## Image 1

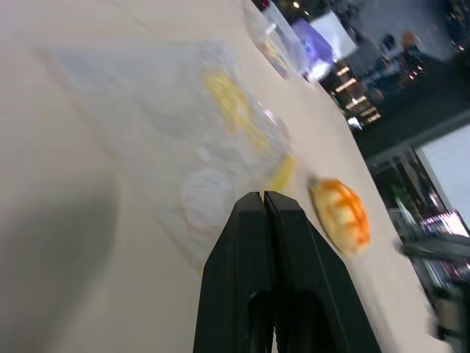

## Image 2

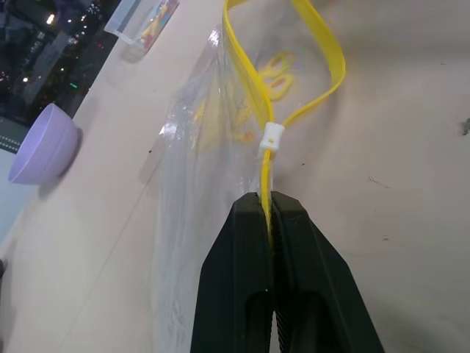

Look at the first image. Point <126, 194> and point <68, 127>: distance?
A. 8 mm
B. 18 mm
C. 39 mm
C
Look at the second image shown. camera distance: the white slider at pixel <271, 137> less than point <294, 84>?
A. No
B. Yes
B
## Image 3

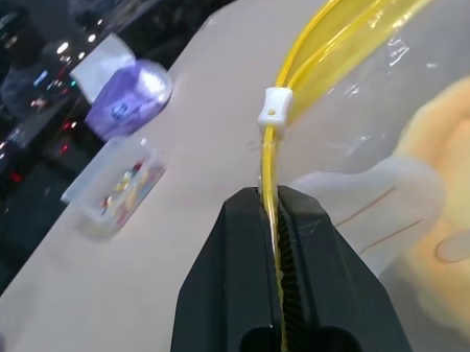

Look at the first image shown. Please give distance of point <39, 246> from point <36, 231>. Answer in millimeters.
6 mm
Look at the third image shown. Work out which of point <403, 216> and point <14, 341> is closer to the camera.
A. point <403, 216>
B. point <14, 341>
A
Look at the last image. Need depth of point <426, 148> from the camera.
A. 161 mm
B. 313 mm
A
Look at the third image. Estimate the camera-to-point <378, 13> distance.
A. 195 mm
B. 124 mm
B
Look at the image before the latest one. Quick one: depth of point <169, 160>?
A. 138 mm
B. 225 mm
B
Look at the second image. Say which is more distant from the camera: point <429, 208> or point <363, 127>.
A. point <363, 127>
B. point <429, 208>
A
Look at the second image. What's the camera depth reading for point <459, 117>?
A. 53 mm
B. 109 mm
B
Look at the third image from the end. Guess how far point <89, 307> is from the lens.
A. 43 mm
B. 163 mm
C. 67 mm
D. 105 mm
D
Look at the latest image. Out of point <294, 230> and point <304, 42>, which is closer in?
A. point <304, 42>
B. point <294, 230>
B
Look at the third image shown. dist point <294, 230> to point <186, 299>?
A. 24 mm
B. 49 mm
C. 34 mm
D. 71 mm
A
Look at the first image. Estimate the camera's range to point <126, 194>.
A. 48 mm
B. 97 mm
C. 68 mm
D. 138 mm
D
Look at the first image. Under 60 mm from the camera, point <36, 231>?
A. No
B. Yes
A
